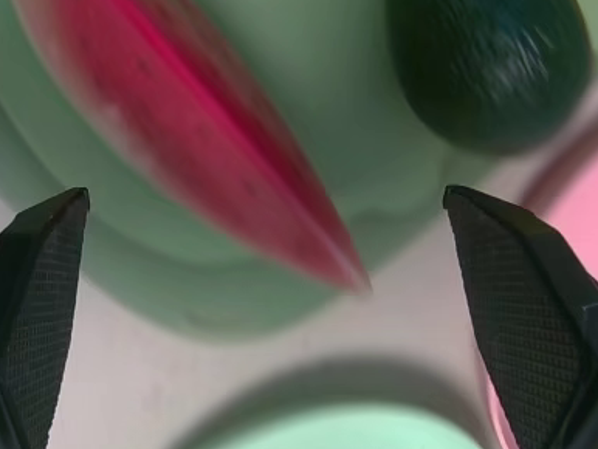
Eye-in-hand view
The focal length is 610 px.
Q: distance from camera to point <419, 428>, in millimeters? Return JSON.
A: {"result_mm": 262}
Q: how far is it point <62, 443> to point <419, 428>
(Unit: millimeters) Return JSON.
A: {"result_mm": 140}
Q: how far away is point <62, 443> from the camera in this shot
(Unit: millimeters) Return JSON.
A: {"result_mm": 216}
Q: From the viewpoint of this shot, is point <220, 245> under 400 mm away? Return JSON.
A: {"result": true}
